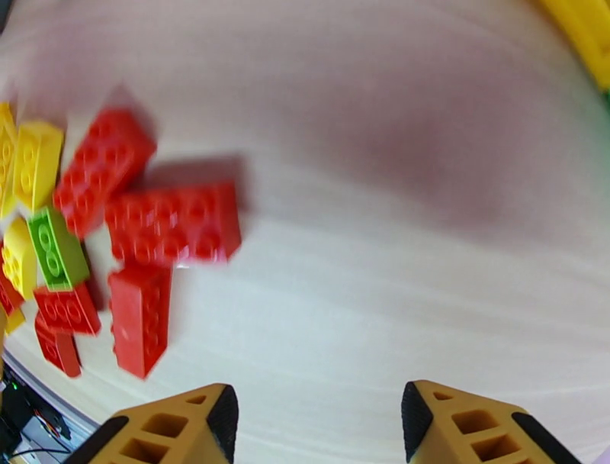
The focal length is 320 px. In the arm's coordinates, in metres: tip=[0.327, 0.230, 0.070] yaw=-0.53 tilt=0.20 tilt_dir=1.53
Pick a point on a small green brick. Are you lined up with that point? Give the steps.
Small green brick: at (62, 262)
Going straight down, the gripper lands at: (332, 304)
Gap right in the picture ≈ -0.149 m
Gap up in the picture ≈ 0.023 m
Picture right, in the arm's axes = (cos(yaw), sin(yaw)) = (cos(-0.53), sin(-0.53)) = (0.863, -0.506)
Picture up, in the arm's axes = (-sin(yaw), cos(yaw)) = (0.506, 0.863)
Move = gap right × picture right + gap up × picture up = -0.149 × (0.863, -0.506) + 0.023 × (0.506, 0.863) = (-0.117, 0.095) m
Target = tip + move = (0.327, 0.230) + (-0.117, 0.095) = (0.210, 0.325) m
Distance to move = √((-0.117)² + 0.095²) = 0.151 m
Lined up (within 0.02 m)? 0.151 ≥ 0.02, so no
